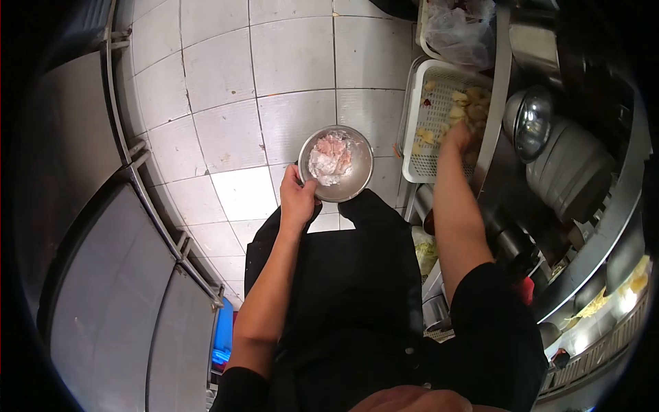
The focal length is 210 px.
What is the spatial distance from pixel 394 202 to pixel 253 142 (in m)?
0.773

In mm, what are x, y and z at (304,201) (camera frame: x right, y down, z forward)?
(-60, -13, 380)

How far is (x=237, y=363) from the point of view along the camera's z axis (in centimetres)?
25.1

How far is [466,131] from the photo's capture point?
18.37 inches

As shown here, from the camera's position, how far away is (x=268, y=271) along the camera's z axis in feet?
1.210

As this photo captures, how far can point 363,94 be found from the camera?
29.11 inches

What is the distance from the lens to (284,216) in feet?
1.268

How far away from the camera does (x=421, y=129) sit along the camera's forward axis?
1.972ft

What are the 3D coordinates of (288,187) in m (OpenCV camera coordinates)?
(-0.094, -0.039, 0.391)

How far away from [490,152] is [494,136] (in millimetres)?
36

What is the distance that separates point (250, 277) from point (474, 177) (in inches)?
22.60

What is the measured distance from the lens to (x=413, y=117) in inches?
17.94

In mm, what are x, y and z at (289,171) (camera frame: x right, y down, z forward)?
(-95, -73, 405)

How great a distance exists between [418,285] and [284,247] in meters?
0.356

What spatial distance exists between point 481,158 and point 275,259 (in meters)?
0.475

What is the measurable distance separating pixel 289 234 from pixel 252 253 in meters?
0.167

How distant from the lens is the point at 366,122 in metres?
0.813

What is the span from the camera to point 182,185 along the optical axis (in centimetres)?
88.0
